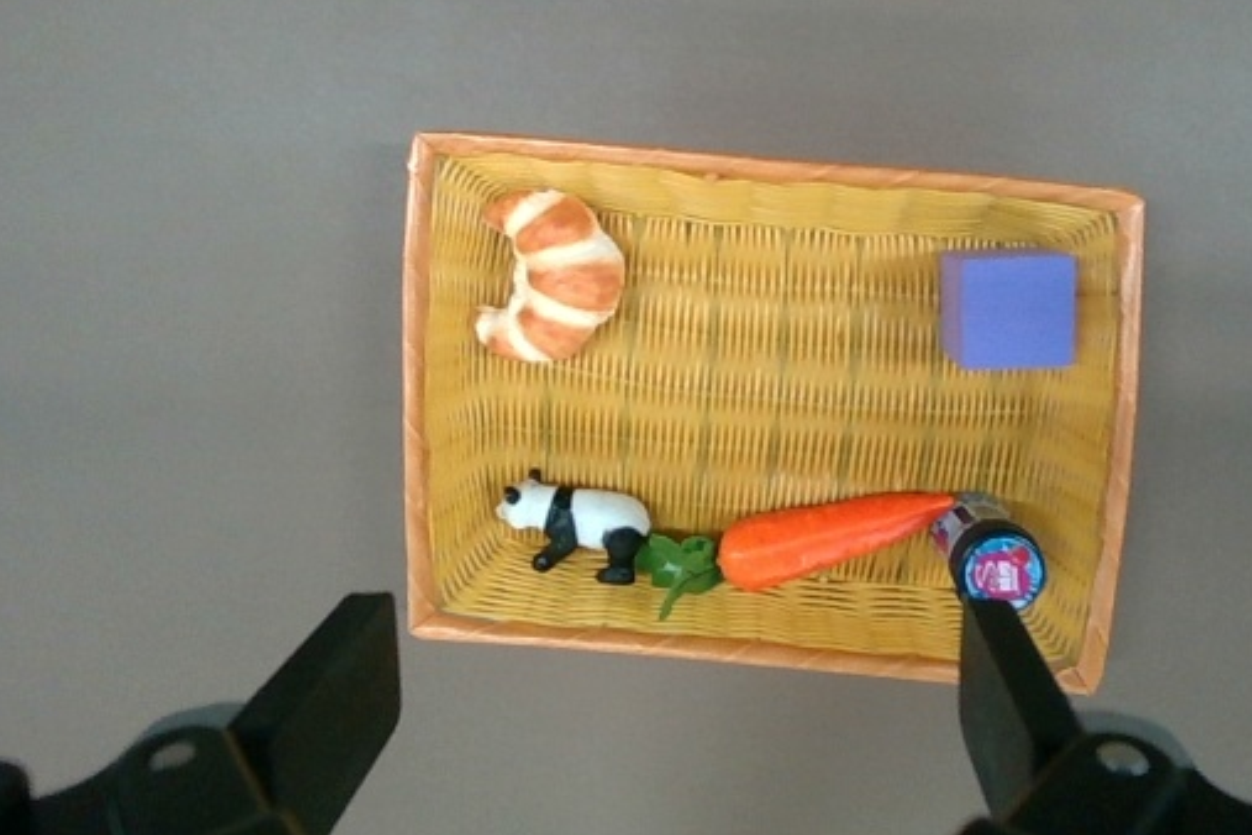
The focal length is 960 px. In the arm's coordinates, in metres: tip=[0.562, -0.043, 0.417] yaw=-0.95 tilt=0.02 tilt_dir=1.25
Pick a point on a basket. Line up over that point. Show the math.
Basket: at (766, 369)
Going straight down, the gripper lands at: (730, 344)
Gap right in the image ≈ 0.022 m
Gap up in the image ≈ -0.016 m
Image right, in the arm's axes = (cos(yaw), sin(yaw)) = (cos(-0.95), sin(-0.95)) = (0.582, -0.813)
Image up, in the arm's axes = (-sin(yaw), cos(yaw)) = (0.813, 0.582)
Move = gap right × image right + gap up × image up = 0.022 × (0.582, -0.813) + (-0.016) × (0.813, 0.582) = (0.000, -0.027) m
Target = tip + move = (0.562, -0.043) + (0.000, -0.027) = (0.562, -0.070) m
Length of the move = √(0.000² + (-0.027)²) = 0.027 m
Lined up already (within 0.02 m)? 0.027 ≥ 0.02, so no
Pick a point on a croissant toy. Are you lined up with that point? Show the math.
Croissant toy: at (569, 270)
Going straight down, the gripper lands at: (730, 344)
Gap right in the image ≈ -0.086 m
Gap up in the image ≈ 0.049 m
Image right, in the arm's axes = (cos(yaw), sin(yaw)) = (cos(-0.95), sin(-0.95)) = (0.582, -0.813)
Image up, in the arm's axes = (-sin(yaw), cos(yaw)) = (0.813, 0.582)
Move = gap right × image right + gap up × image up = -0.086 × (0.582, -0.813) + 0.049 × (0.813, 0.582) = (-0.010, 0.098) m
Target = tip + move = (0.562, -0.043) + (-0.010, 0.098) = (0.552, 0.055) m
Length of the move = √((-0.010)² + 0.098²) = 0.099 m
Lined up (within 0.02 m)? 0.099 ≥ 0.02, so no
